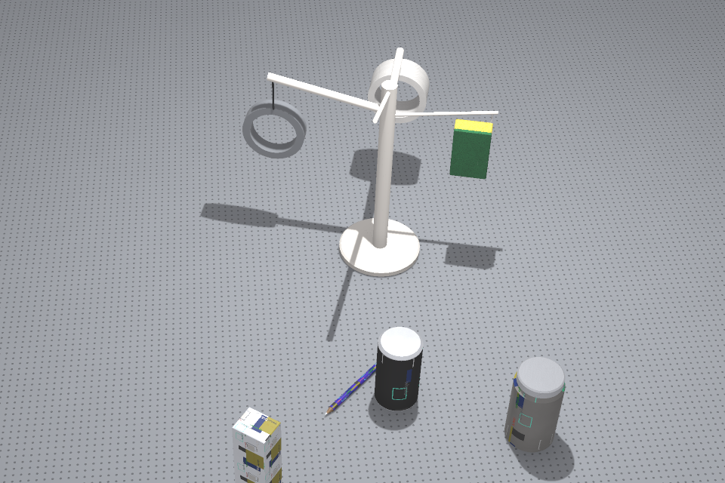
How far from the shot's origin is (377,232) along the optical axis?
2023 millimetres

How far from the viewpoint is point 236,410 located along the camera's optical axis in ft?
5.893

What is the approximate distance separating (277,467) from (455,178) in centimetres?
79.5

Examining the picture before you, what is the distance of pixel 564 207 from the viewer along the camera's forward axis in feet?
7.091

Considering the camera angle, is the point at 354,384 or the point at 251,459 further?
the point at 354,384

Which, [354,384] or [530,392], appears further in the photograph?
[354,384]

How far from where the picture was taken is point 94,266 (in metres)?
2.008

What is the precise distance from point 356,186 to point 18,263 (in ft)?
1.978

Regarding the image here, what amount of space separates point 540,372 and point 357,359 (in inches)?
12.51

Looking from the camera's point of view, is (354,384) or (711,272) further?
(711,272)

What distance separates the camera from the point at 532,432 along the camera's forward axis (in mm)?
1721

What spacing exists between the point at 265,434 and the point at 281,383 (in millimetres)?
311

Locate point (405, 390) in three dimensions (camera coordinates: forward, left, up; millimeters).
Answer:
(1770, -63, -219)

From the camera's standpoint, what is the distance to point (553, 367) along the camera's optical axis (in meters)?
1.699

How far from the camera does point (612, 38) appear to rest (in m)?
2.574

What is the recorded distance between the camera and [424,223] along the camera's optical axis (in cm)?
211.8

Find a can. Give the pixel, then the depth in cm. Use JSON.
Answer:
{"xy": [398, 368], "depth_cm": 173.5}

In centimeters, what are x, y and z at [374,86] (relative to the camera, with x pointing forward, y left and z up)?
(199.5, -2.1, 25.6)
